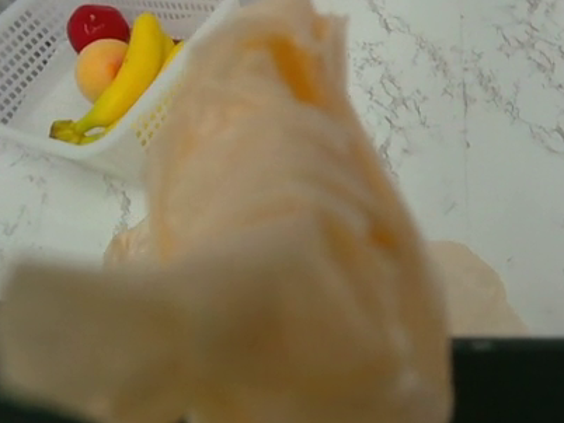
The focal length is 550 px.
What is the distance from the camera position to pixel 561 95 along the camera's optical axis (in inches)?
17.71

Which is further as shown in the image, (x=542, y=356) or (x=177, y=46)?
(x=177, y=46)

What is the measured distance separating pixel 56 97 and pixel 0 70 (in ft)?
0.238

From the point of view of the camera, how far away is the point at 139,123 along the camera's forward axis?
48.0 centimetres

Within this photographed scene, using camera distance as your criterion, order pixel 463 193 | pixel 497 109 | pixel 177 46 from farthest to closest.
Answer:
pixel 177 46, pixel 497 109, pixel 463 193

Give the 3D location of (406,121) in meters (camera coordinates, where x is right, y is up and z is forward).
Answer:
(0.114, 0.083, 0.495)

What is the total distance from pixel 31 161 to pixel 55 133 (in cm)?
12.0

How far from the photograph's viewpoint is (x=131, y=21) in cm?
70.5

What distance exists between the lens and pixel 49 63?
737 millimetres

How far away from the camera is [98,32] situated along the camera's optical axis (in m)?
0.652

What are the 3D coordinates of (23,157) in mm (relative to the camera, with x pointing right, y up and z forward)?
(-314, 66, 673)

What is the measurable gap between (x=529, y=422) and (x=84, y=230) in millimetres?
570

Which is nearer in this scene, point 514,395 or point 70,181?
point 514,395

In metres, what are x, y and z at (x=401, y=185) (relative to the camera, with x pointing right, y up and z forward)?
(0.101, 0.022, 0.457)

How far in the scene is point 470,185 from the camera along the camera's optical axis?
17.08 inches

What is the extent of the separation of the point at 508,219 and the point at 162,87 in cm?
30.6

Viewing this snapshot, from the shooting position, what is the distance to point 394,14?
0.587m

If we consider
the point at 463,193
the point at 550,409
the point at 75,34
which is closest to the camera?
the point at 550,409

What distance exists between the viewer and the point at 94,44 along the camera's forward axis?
0.599 m

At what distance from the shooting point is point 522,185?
41.7 cm

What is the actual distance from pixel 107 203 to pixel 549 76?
0.444m

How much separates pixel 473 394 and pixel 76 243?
22.28 inches

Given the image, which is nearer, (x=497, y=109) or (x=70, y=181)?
(x=497, y=109)
